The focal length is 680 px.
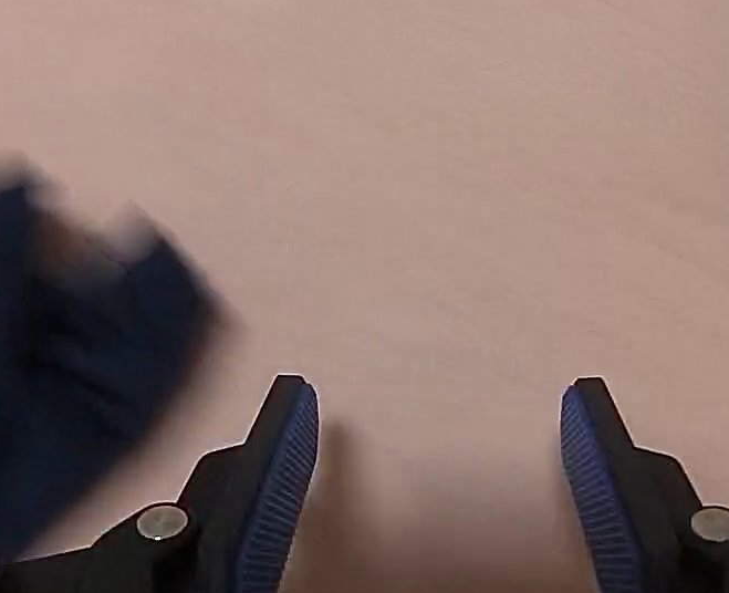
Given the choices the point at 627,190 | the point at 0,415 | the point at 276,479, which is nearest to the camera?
the point at 276,479

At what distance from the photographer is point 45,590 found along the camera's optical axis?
0.074 metres

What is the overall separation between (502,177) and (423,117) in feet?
0.082

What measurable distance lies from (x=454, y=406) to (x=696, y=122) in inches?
4.06

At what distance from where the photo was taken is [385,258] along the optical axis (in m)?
0.152

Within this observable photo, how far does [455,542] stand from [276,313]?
0.201 feet

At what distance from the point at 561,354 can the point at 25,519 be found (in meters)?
0.123

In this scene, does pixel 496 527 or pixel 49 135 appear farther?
pixel 49 135

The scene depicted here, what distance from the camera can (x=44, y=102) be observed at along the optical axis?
16.4 centimetres

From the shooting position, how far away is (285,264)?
151 mm

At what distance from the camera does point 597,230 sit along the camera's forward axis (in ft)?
0.511

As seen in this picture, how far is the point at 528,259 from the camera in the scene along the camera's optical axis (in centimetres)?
15.3

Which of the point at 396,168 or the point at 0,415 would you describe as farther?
the point at 396,168

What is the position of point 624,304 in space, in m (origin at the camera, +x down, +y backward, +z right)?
(0.003, -0.150, 0.060)

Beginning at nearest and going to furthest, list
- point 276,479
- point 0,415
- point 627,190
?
1. point 276,479
2. point 0,415
3. point 627,190

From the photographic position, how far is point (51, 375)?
0.138 m

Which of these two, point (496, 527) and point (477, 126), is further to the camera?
point (477, 126)

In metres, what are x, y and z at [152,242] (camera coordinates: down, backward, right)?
(-0.011, -0.149, -0.048)

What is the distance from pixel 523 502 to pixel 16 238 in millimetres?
125

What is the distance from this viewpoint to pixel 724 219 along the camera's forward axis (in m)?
0.157

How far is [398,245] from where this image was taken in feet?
0.503

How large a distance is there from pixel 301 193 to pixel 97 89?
64mm

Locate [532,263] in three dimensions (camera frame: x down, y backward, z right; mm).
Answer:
(-7, -153, 38)
